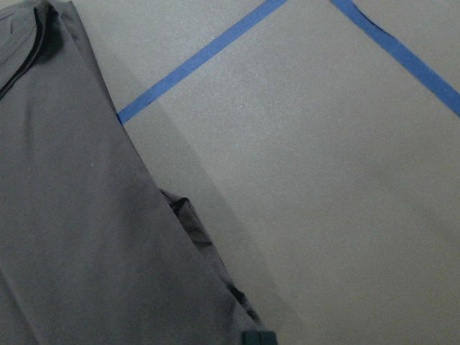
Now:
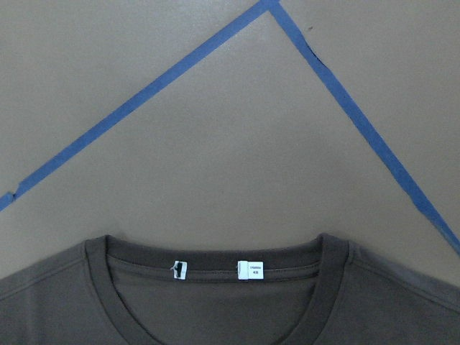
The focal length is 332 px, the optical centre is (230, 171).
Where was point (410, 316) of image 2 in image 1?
out of view
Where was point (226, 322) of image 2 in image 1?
out of view
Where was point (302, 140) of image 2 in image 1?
[367, 123]
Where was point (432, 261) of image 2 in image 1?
out of view
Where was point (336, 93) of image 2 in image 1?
[406, 64]
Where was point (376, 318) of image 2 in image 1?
out of view
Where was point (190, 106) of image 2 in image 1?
[219, 93]
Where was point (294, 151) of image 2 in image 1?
[357, 137]
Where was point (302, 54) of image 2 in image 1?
[356, 27]
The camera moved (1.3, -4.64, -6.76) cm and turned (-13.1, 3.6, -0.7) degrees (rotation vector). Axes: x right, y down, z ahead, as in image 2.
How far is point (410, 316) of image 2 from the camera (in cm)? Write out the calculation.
Same point in image 1: out of view, so can't triangulate
Depth by eye ≈ 23.3 cm
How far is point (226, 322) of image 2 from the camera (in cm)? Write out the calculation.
Same point in image 1: out of view, so can't triangulate
Depth by eye ≈ 25.1 cm
